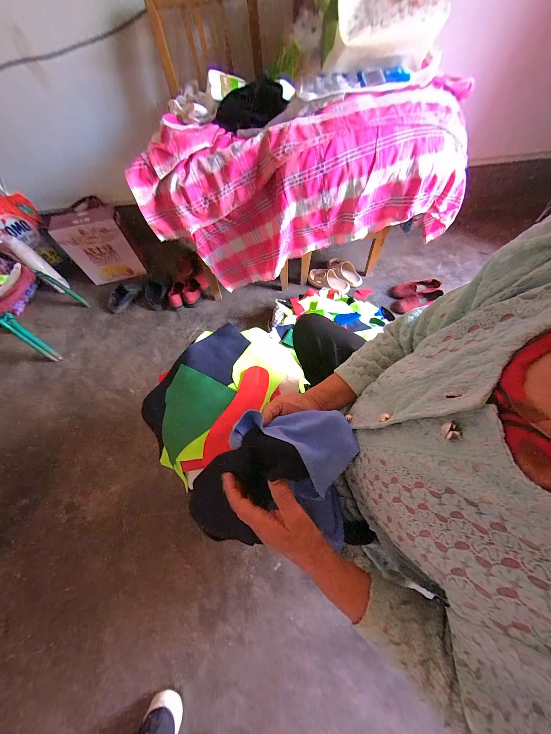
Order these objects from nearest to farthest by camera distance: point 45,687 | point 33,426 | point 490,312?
1. point 490,312
2. point 45,687
3. point 33,426

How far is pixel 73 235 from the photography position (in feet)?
3.488

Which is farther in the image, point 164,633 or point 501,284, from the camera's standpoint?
point 164,633

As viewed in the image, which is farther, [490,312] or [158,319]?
[158,319]

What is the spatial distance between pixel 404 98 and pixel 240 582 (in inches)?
60.27

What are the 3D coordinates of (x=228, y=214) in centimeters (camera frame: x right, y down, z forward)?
(-17.0, -55.1, 85.6)

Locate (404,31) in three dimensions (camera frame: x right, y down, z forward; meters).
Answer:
(0.371, -0.964, 0.680)

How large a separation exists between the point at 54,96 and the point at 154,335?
954mm

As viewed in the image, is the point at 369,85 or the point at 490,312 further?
the point at 369,85

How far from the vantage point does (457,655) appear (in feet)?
0.679

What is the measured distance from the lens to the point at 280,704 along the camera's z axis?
0.586 metres

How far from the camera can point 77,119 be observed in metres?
0.996

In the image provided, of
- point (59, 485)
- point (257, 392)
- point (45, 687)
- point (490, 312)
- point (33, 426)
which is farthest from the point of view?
point (33, 426)

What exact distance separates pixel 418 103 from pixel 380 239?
1.394 ft

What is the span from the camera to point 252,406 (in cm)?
48.2

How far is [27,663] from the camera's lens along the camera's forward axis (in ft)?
2.000

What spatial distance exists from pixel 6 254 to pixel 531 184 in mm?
2673

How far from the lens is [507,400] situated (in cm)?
17.5

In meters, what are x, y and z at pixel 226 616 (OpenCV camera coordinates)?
(-0.137, 0.698, 0.663)

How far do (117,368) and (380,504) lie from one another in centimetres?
113.5

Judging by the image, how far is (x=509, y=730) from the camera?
0.158 metres

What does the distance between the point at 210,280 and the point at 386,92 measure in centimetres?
89.4

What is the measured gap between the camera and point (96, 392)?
3.254ft
